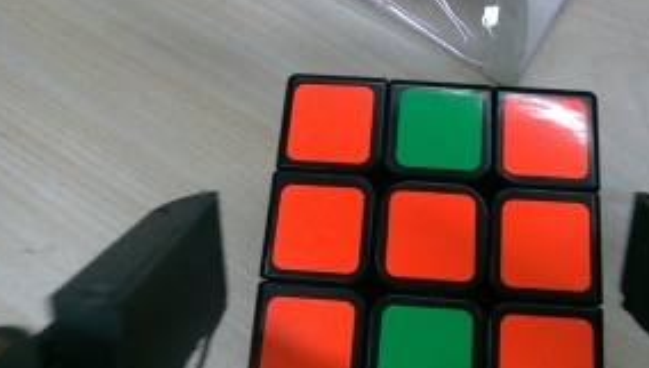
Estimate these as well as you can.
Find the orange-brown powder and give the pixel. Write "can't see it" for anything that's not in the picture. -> can't see it
